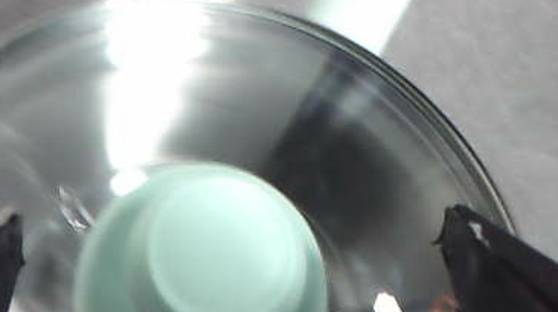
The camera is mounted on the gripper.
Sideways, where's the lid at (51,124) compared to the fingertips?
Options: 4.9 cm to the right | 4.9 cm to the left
4.9 cm to the left
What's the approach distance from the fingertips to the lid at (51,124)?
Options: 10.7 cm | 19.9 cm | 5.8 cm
5.8 cm
